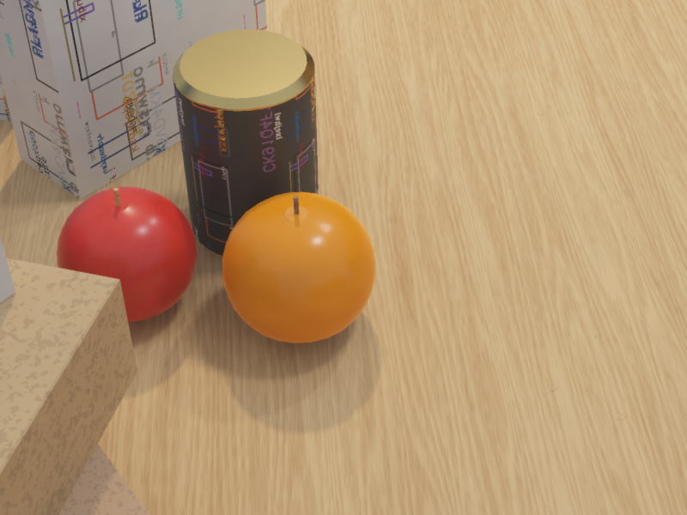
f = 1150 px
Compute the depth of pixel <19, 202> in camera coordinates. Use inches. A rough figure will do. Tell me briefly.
From the lens, pixel <19, 202> is about 27 inches away.
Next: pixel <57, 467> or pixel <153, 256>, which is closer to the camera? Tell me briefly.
Between pixel <57, 467> and pixel <153, 256>, the one more in the foreground is pixel <57, 467>.
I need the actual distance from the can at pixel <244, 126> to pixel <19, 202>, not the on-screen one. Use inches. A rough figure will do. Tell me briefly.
As the crow flies, the can at pixel <244, 126> to pixel <19, 202> is 7 inches.
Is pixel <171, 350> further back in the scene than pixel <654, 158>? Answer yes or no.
no
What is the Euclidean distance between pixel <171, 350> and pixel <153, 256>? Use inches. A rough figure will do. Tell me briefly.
distance from pixel <171, 350> to pixel <153, 256> is roughly 2 inches
